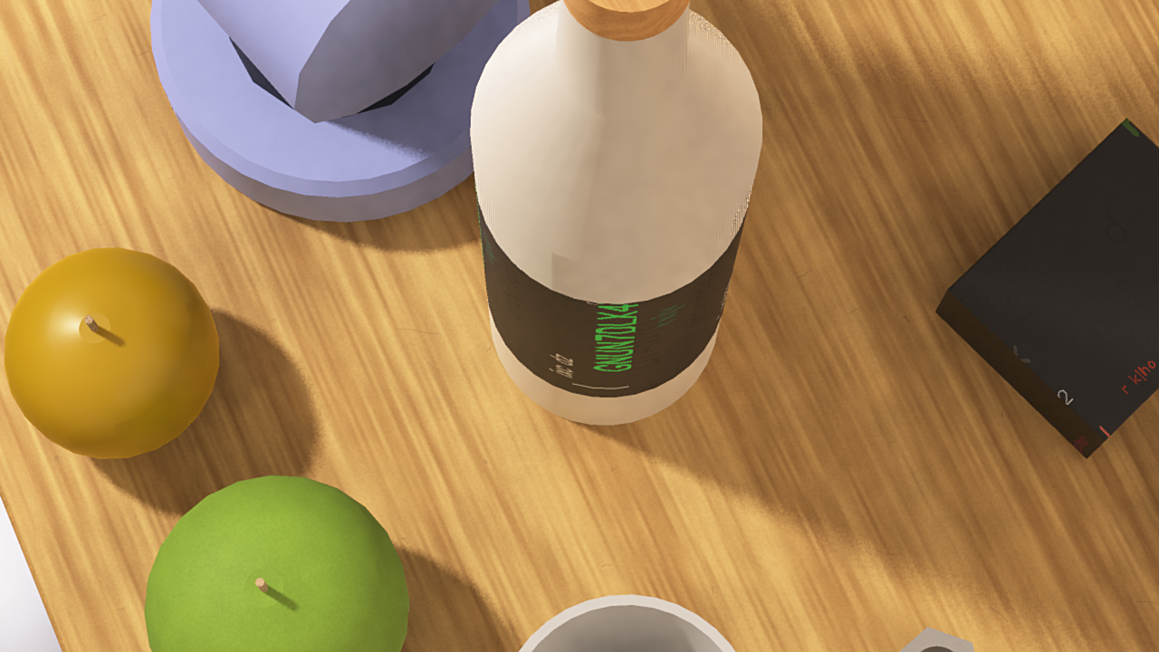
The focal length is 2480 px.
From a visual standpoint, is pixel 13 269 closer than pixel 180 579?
No

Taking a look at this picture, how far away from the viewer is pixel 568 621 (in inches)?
28.10

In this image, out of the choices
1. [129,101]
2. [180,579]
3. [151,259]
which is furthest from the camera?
[129,101]

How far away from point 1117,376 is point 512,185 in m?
0.253

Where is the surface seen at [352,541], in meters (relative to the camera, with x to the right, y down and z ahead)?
(-0.068, 0.064, 0.740)

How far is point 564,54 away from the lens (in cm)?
57.6

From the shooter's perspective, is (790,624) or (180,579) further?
(790,624)

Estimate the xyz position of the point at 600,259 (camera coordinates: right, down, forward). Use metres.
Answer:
(0.005, -0.017, 0.633)

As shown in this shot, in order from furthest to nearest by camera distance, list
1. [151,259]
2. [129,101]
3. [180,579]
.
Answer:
1. [129,101]
2. [151,259]
3. [180,579]

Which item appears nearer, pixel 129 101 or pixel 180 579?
pixel 180 579

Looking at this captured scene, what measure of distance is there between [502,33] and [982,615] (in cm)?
24.5

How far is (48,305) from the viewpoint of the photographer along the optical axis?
30.04 inches

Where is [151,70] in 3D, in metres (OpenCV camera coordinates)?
(-0.146, -0.087, 0.845)

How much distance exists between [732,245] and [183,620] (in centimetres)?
19.8

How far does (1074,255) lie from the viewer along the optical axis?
80.0 centimetres

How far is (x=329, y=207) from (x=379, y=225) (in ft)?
0.080

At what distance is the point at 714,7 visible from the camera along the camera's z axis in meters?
0.852

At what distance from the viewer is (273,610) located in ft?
2.375

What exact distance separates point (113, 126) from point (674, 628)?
0.268 meters

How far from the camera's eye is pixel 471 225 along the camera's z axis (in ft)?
2.729

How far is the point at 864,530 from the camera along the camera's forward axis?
0.806 meters

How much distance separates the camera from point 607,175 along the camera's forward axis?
0.607m

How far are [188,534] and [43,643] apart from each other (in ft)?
2.522
